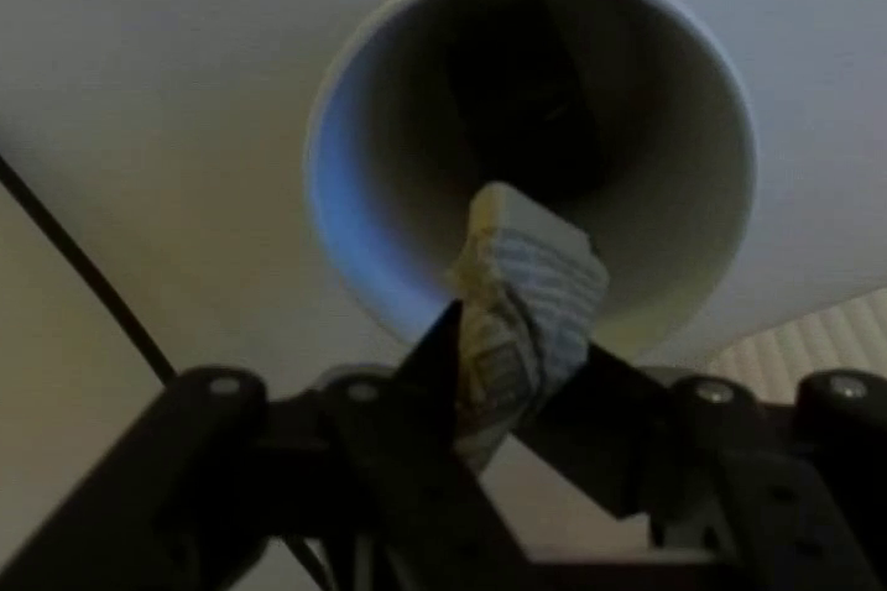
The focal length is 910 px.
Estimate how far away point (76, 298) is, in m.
0.335
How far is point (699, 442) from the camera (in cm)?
10.8
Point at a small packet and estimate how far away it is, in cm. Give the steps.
Location: (536, 275)
Edges: (461, 319), (587, 353)
Size in pixels = √((587 - 461)² + (353 - 319)²) = 131 px
Actual size ≈ 2.0 cm
Distance from the camera = focal length · actual size / size in pixels = 910 · 2.0 / 131 = 13.9 cm
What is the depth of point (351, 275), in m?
0.182
